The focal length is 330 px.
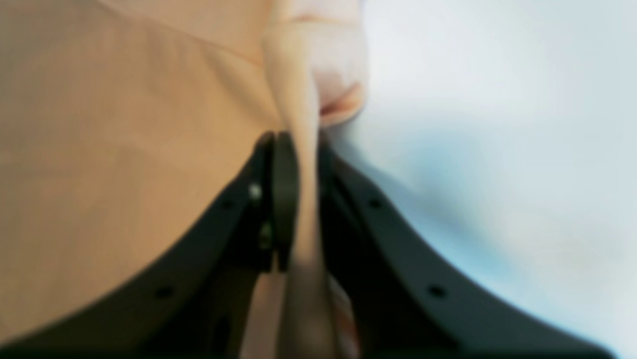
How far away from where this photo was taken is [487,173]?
0.126 meters

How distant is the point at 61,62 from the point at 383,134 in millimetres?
179

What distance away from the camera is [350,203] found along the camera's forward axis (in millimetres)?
85

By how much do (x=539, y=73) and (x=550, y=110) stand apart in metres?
0.014

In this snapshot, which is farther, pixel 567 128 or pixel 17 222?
pixel 17 222

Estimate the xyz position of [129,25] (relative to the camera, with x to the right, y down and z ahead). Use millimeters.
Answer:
(-97, -79, 163)

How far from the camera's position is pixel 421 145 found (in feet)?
0.437

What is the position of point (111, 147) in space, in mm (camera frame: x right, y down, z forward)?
(-105, -16, 163)

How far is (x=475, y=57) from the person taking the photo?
12.7 cm

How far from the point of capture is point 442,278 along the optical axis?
0.063 metres

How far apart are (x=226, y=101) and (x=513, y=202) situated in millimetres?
123

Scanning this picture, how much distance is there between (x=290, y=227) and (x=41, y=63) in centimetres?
19.5

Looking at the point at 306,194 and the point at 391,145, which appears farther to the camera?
the point at 391,145

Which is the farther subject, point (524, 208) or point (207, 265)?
point (524, 208)

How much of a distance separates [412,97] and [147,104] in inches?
4.88

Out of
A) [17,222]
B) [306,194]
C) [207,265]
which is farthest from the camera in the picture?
[17,222]

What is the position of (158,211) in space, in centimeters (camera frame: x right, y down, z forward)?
(-7.8, 1.5, 15.8)

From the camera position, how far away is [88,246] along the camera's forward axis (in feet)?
0.576

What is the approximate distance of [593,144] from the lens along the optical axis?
11.5 centimetres

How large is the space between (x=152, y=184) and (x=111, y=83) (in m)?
0.059

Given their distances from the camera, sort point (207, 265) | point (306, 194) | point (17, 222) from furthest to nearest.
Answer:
point (17, 222), point (306, 194), point (207, 265)

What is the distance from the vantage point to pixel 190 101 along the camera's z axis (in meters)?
0.153

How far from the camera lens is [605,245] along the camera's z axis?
0.114 m
